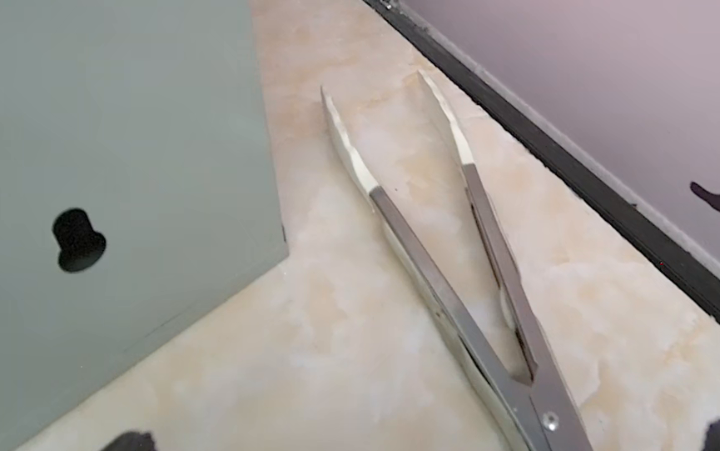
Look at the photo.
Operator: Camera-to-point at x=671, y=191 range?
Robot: Roughly 33.2 centimetres
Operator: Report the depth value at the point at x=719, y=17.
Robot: Roughly 26.2 centimetres
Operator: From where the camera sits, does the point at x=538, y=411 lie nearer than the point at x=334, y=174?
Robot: Yes
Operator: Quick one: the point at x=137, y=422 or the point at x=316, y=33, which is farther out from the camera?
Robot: The point at x=316, y=33
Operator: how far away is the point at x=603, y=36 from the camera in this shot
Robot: Roughly 33.7 centimetres
